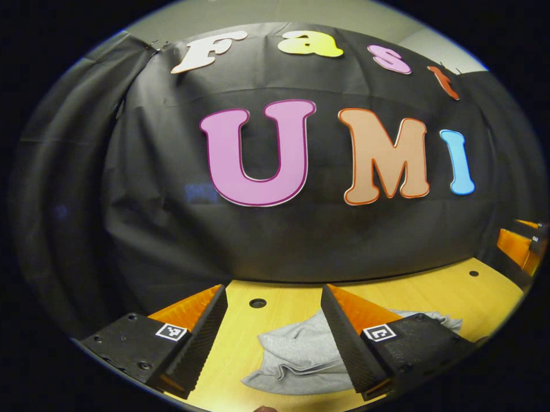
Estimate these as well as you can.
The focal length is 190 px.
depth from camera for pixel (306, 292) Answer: 52.4 centimeters from the camera.
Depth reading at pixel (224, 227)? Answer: Around 47.8 centimeters.
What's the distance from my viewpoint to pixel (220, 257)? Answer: 51.1 centimeters, roughly.
